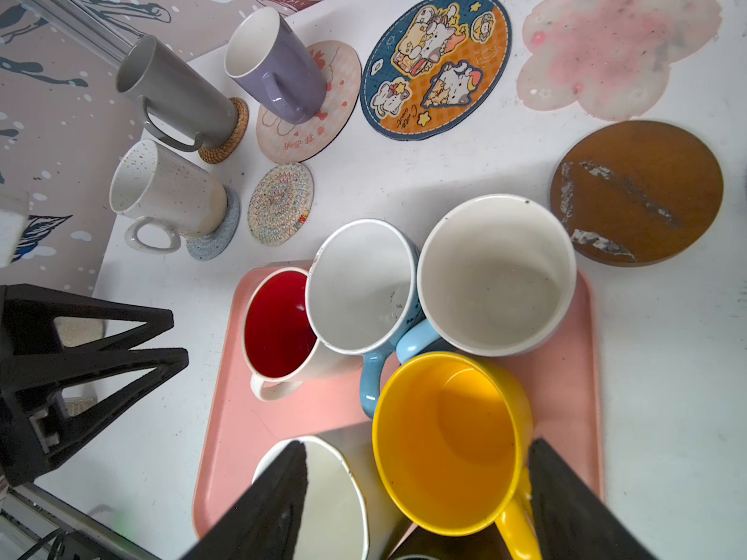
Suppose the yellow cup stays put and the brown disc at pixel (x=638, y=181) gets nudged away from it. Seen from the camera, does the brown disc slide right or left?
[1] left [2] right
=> 2
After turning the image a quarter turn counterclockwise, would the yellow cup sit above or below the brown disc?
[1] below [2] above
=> 1
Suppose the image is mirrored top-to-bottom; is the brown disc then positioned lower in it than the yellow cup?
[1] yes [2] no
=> 1
